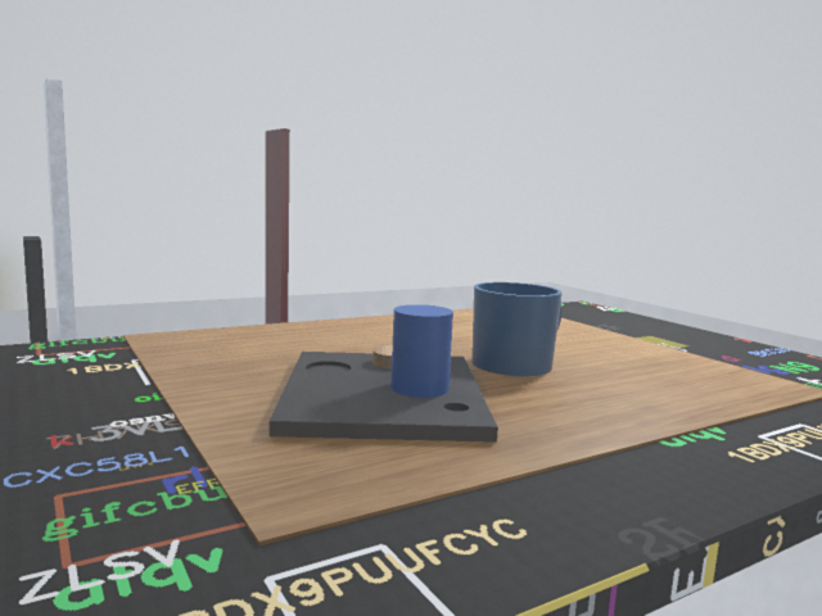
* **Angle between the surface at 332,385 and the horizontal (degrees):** 0
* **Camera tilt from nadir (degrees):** 79
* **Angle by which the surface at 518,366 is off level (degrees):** 88
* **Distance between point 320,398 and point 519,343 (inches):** 8
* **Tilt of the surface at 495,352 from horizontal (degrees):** 88
